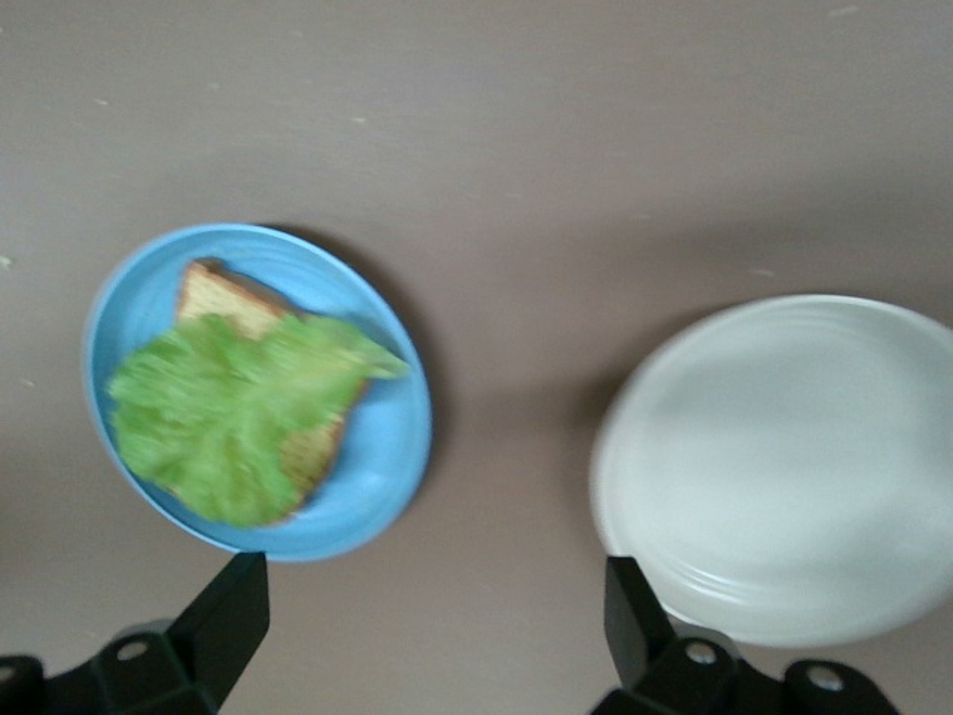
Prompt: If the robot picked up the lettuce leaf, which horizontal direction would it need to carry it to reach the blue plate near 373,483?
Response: right

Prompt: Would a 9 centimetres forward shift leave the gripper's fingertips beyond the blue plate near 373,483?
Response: Nope

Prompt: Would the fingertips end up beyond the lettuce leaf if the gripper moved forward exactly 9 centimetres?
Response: Nope

